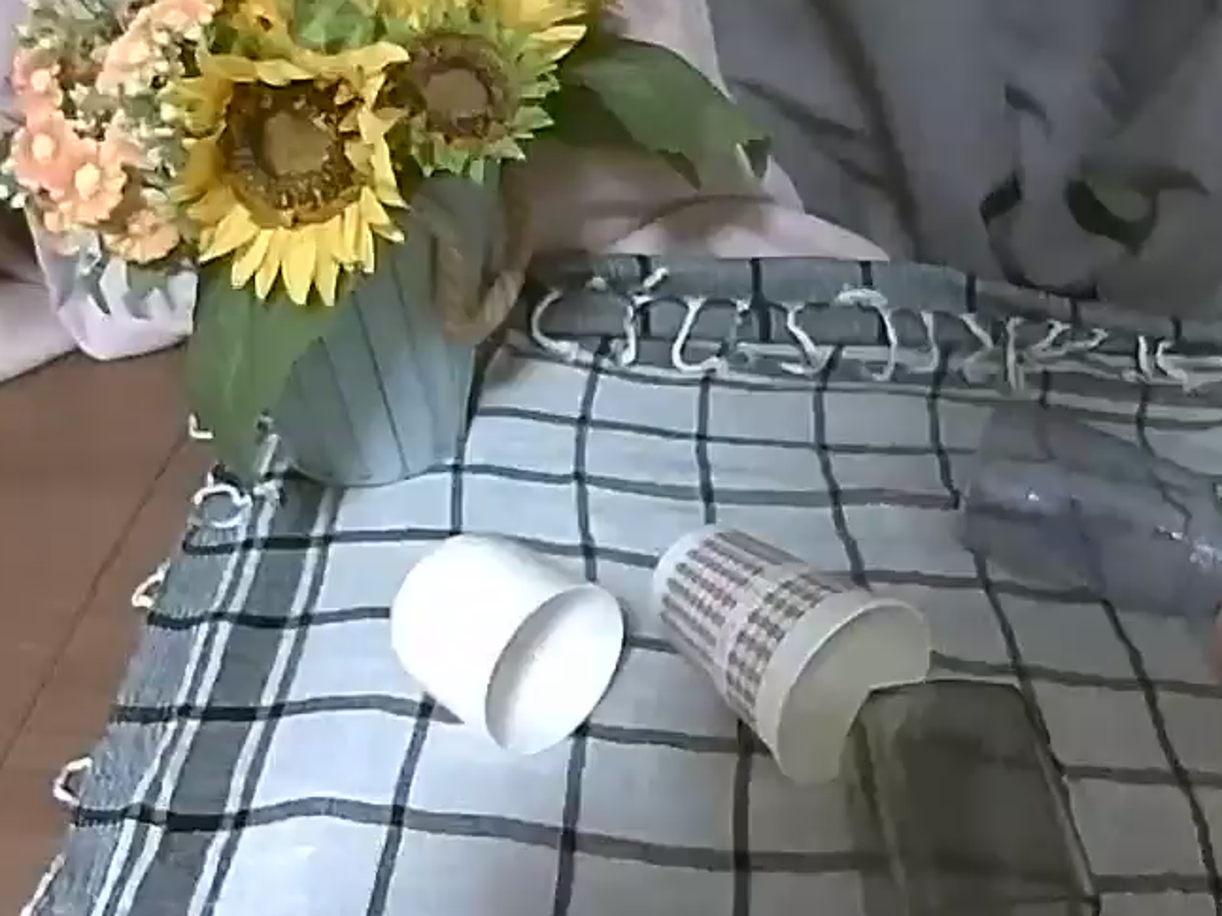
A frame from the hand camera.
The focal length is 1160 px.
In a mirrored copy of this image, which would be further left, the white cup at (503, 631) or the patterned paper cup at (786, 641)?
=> the patterned paper cup
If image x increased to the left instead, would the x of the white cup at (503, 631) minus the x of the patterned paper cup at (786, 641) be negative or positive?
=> positive
